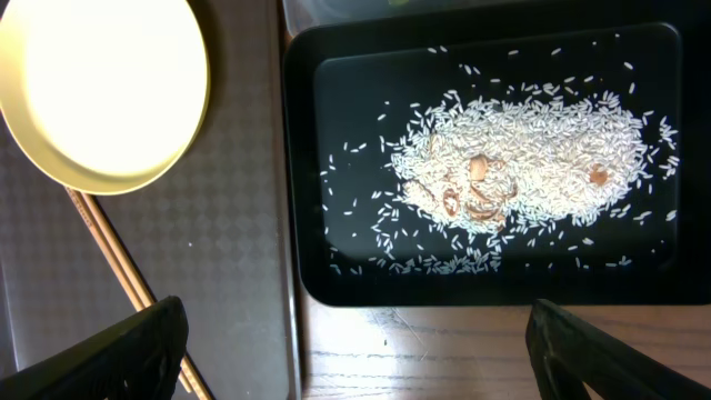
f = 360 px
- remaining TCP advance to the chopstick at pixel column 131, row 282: 7.2 in
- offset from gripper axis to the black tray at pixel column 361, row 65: Right 0.2 in and up 2.0 in
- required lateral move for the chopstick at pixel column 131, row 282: Left
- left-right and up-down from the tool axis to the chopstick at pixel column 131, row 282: Left 7.7 in and down 5.0 in
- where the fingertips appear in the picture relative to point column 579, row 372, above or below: Above
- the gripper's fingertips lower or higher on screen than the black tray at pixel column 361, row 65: Lower
